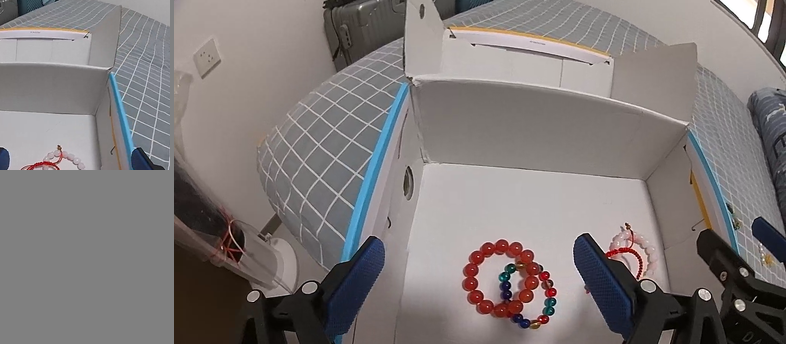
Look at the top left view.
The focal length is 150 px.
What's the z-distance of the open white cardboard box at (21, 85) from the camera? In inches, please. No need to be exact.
Estimated at 10 inches.
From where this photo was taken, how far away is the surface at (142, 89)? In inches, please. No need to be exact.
Looks like 17 inches.
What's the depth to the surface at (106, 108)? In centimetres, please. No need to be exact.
I'd say 24 centimetres.
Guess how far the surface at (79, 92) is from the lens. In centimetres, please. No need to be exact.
Close to 27 centimetres.
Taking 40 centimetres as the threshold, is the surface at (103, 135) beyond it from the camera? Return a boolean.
false
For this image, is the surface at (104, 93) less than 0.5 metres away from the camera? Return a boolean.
true
